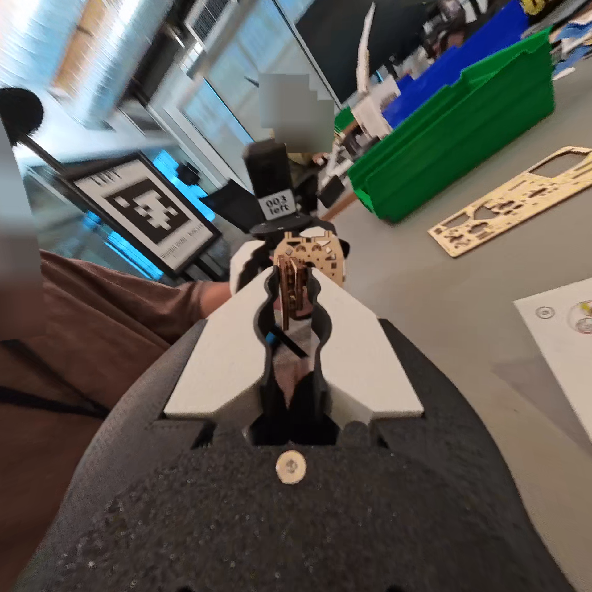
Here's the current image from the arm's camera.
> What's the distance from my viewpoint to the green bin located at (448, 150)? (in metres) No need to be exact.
0.39 metres
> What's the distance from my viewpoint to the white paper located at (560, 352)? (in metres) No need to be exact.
0.13 metres
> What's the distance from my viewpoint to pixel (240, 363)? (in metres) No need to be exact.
0.08 metres
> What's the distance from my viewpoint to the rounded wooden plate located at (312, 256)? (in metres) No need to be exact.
0.15 metres
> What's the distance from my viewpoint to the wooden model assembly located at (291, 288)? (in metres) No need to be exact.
0.14 metres
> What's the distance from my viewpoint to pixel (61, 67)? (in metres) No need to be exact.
2.68 metres
